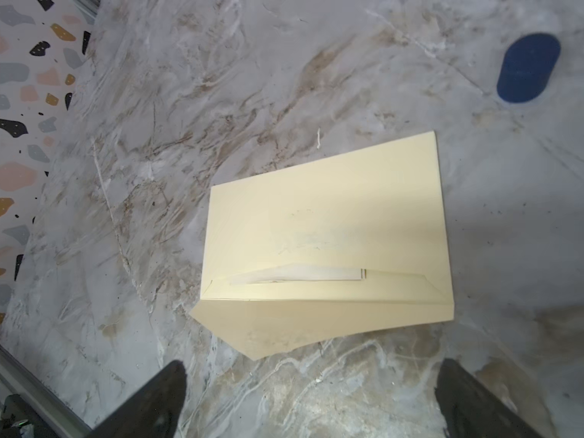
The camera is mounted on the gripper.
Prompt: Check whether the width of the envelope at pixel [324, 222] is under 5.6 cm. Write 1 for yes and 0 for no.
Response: 0

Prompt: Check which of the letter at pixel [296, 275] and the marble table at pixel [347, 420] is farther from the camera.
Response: The letter

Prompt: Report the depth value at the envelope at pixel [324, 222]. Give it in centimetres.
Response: 20.5 cm

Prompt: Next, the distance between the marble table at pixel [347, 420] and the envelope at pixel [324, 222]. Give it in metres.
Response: 0.129 m

